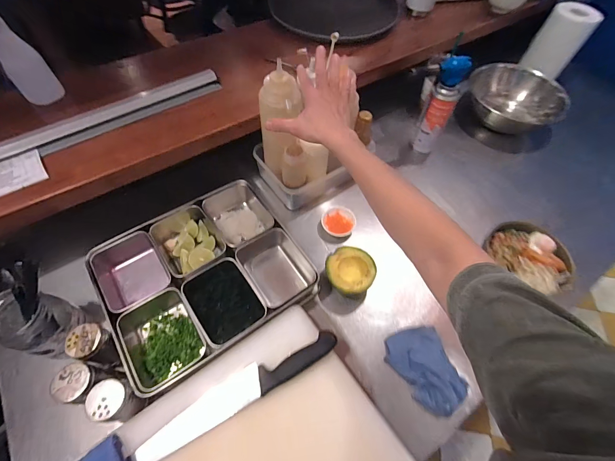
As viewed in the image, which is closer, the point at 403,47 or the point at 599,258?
the point at 403,47

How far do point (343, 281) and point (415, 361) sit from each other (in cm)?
17.8

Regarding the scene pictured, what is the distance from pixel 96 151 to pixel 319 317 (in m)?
0.50

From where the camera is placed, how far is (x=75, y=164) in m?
0.51

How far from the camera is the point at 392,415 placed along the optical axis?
47.5 cm

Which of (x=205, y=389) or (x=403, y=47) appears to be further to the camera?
(x=403, y=47)

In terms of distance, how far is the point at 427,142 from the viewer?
0.76 meters

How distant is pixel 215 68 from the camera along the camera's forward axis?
647mm

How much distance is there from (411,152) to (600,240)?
0.61 meters

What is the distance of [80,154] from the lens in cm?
52.8

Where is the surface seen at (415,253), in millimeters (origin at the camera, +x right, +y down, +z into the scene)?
(127, 27, 353)

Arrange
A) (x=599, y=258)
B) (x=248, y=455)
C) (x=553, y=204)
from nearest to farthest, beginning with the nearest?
(x=248, y=455) → (x=599, y=258) → (x=553, y=204)

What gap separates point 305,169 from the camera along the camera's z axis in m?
0.61

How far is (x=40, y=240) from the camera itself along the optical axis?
1.926 ft

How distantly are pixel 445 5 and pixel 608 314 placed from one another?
1.61m

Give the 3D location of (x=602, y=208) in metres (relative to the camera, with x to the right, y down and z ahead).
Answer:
(0.828, -0.063, 0.846)

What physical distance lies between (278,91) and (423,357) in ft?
1.69

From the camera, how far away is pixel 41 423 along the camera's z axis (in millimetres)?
446

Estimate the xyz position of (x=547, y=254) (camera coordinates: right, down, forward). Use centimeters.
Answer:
(45.1, 4.5, 56.7)

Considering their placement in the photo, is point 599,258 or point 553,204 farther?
point 553,204

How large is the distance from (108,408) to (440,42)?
1034mm

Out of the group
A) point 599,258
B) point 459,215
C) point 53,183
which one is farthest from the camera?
point 599,258

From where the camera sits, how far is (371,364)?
52.0 cm
